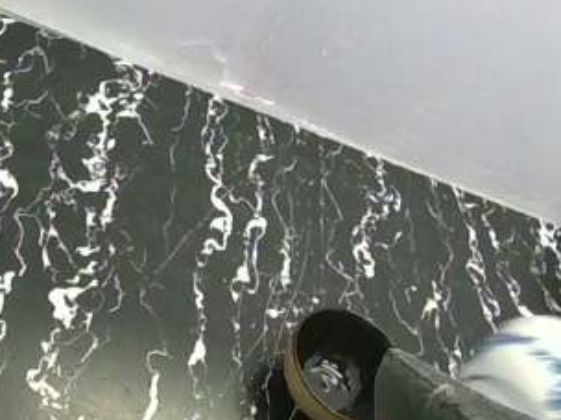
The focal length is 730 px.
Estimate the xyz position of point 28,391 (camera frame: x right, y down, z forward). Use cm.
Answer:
(-19.3, 14.0, 52.8)

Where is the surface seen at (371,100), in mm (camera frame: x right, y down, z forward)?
(104, -128, 895)

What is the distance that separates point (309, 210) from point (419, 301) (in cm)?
15.3

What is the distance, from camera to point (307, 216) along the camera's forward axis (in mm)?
807

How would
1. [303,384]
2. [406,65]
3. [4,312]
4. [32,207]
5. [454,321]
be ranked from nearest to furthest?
1. [4,312]
2. [303,384]
3. [32,207]
4. [454,321]
5. [406,65]

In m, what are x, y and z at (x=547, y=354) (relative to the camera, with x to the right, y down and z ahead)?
(0.127, 0.070, 0.365)

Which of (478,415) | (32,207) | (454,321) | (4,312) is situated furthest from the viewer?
(454,321)

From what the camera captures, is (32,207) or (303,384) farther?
(32,207)

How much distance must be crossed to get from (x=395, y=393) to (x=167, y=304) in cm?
52.3

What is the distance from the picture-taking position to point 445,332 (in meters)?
0.793

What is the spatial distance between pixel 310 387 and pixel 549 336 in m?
0.261

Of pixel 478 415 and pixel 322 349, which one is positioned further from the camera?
pixel 322 349

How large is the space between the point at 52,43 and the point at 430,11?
0.410 m

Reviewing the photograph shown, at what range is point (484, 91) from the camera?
887 mm

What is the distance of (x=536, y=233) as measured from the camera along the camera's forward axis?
3.258 ft

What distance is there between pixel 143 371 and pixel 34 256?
138mm

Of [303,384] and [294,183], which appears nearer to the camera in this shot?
[303,384]

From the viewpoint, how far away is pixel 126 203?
69.4 cm

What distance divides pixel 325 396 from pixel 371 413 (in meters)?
0.049

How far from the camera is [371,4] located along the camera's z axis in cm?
81.3

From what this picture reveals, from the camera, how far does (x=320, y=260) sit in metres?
0.771

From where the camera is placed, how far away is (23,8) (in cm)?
79.2

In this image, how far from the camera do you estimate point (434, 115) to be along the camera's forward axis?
0.911 metres
